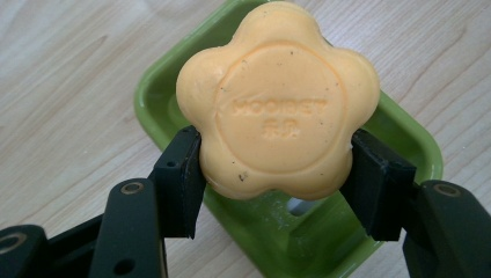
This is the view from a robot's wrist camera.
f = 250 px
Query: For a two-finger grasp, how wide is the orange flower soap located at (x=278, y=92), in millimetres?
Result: 52
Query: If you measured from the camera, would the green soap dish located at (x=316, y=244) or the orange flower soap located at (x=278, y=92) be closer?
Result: orange flower soap
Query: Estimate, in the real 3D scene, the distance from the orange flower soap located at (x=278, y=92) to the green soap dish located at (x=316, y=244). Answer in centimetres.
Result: 8.9
